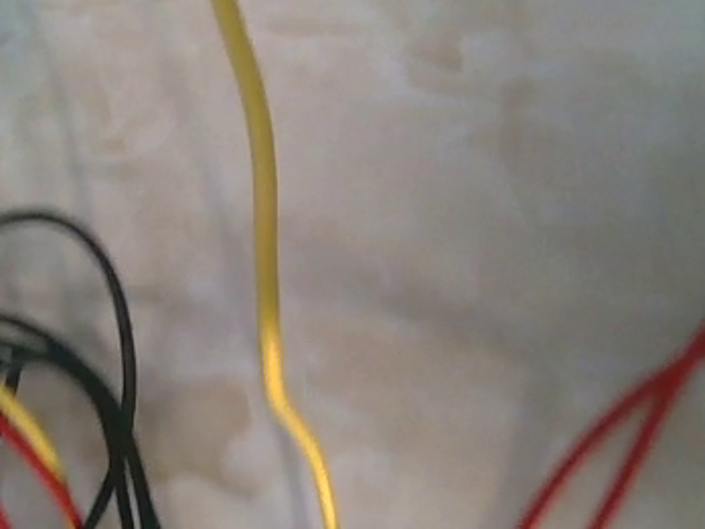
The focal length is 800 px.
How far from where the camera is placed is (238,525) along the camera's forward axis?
0.584 ft

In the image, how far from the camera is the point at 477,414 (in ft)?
0.570

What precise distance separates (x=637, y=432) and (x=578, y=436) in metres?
0.011

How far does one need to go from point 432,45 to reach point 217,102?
0.179 feet

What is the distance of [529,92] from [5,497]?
16.0 cm

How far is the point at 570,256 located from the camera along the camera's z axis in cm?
17.8

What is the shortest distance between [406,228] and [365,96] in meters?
0.034

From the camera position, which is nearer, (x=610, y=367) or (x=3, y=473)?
(x=610, y=367)

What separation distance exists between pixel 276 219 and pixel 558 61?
0.073m

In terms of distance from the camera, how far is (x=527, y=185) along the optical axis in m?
0.183

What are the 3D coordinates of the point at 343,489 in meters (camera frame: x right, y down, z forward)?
(-0.002, 0.050, 0.175)

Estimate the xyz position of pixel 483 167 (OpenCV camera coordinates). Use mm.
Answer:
(29, -22, 186)

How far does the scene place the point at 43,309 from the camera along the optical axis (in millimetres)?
200

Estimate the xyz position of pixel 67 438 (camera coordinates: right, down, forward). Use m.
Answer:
(-0.071, 0.043, 0.190)

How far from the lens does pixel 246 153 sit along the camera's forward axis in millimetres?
198

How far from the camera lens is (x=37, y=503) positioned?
0.618 feet

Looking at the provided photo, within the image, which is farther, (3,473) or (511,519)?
(3,473)

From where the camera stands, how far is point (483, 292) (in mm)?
180

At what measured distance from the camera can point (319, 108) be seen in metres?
0.197
